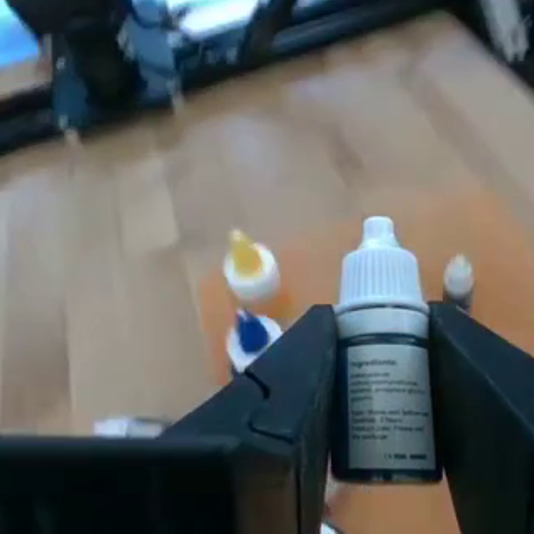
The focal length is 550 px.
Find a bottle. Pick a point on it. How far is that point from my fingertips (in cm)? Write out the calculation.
Where the fingertips would meet: at (363, 331), depth ≈ 11.0 cm
Bottle: at (384, 431), depth ≈ 9.0 cm
Forward = object depth − fingertip depth = 9.0 − 11.0 = -2.0 cm
Right of the fingertips ≈ 0.2 cm
Down from the fingertips ≈ 1.3 cm
Distance = √(forward² + right² + down²) = √((-2.0)² + 0.2² + 1.3²) = 2.4 cm
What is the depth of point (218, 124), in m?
0.52
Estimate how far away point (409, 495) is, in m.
0.29
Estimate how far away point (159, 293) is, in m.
0.40
